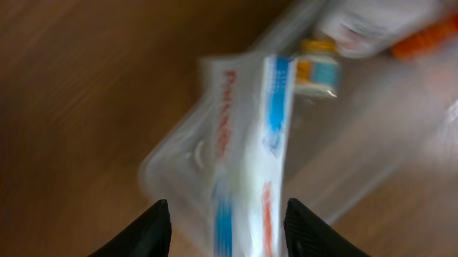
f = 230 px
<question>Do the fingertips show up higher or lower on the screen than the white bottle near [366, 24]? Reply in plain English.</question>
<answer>In the photo, the fingertips appear lower than the white bottle near [366, 24].</answer>
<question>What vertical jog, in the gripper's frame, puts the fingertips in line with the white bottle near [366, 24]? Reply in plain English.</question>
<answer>The up/down move of the end effector in its own frame that lines it up with the white bottle near [366, 24] is 6.6 cm up.</answer>
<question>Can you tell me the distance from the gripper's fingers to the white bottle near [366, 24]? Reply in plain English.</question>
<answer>The separation between the fingertips and the white bottle near [366, 24] measures 18.5 cm.</answer>
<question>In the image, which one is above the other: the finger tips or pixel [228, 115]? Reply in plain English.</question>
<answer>Pixel [228, 115] appears above the finger tips in the image.</answer>
